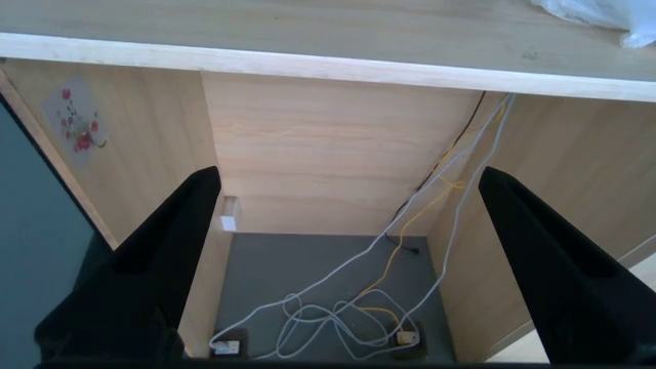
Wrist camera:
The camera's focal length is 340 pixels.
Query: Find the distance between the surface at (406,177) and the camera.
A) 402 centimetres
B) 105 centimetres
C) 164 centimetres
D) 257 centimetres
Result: B
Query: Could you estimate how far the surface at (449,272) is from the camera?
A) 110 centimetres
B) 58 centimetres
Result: A
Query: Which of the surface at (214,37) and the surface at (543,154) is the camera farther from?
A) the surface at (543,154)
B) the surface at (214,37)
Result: A
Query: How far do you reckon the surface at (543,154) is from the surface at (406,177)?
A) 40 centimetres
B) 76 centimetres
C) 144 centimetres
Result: A
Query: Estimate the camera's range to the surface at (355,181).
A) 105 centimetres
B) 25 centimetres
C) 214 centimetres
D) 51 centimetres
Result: A
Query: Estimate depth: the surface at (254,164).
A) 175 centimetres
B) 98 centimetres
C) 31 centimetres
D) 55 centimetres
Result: B
